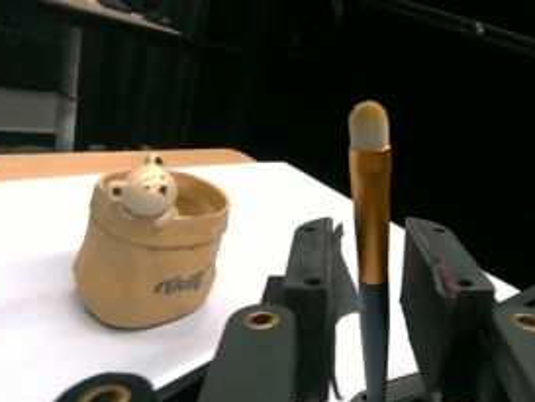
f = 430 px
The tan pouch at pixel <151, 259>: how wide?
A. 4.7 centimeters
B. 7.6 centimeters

B

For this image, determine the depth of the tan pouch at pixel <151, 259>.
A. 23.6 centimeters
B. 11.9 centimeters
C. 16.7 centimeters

A

